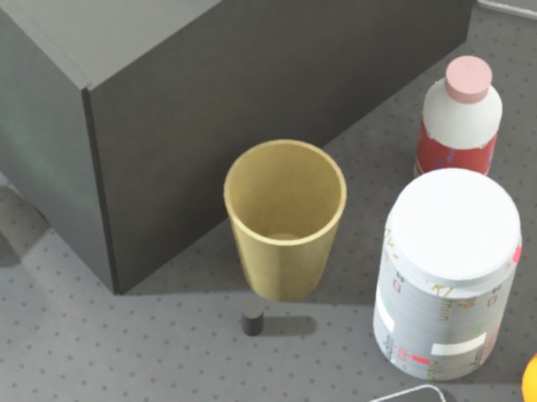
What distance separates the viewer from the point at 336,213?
109.5 centimetres

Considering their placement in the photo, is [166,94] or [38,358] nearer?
[166,94]

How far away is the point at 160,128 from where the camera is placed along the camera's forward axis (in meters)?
1.050

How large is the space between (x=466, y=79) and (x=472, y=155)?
0.065m

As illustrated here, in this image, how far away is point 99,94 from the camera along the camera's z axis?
969 mm

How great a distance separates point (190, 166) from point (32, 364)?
0.583 feet

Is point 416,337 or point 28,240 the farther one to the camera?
point 28,240

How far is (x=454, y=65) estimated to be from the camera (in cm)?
112.8

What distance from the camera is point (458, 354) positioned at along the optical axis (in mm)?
1112

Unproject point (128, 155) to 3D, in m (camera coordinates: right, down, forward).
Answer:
(-0.086, -0.028, 1.045)

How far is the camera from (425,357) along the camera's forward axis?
111.7cm

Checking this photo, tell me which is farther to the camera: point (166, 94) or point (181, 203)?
point (181, 203)

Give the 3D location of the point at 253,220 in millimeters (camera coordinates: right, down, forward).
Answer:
(-10, 14, 1176)

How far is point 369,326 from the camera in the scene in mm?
1172

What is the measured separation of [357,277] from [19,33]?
0.327 m

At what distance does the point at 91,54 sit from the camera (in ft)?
3.188

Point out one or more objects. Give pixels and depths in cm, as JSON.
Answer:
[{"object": "bottle", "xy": [459, 120], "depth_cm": 113.8}, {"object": "cap", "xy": [252, 317], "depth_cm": 114.3}]

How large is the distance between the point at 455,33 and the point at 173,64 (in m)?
0.330
